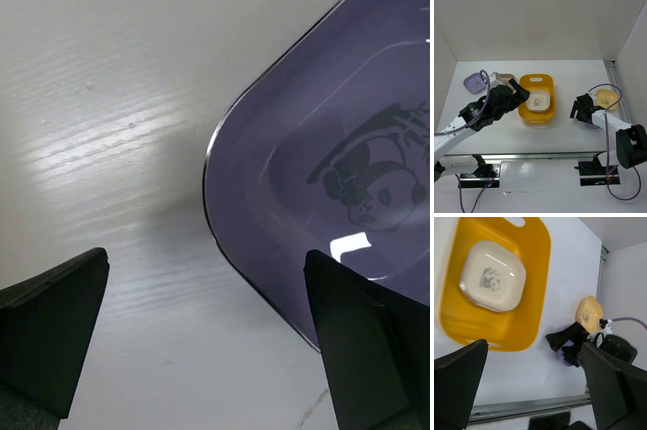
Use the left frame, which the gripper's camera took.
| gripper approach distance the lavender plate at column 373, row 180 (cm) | 3.2 |
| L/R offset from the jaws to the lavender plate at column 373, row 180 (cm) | right: 7.6 |
